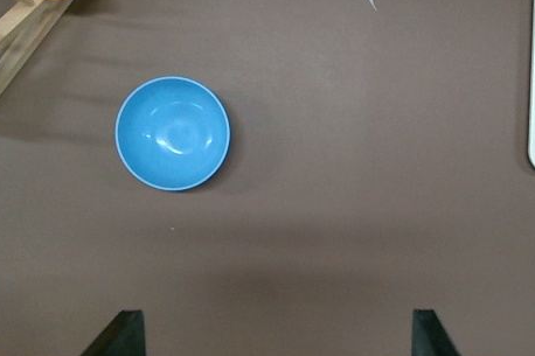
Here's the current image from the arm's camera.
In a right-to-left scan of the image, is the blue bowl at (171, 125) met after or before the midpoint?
After.
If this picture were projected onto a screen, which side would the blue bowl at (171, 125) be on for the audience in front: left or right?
Left.
